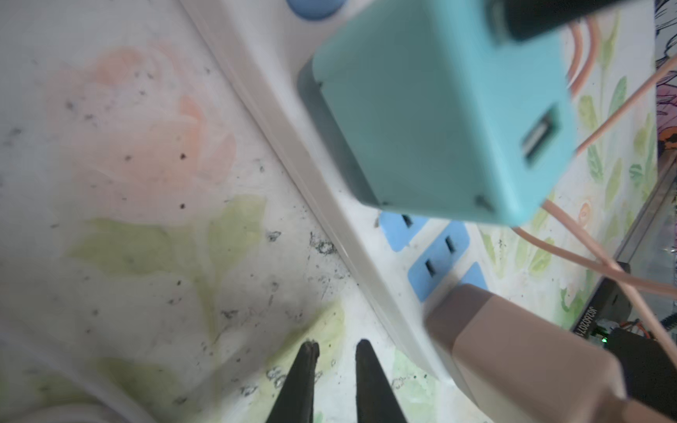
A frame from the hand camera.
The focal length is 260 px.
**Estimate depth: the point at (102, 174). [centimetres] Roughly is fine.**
About 7 centimetres

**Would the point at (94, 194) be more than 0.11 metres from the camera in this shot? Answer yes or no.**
No

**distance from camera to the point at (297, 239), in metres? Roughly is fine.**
About 0.10 metres

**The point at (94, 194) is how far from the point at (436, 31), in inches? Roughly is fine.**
About 4 inches

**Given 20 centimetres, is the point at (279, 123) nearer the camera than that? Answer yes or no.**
Yes

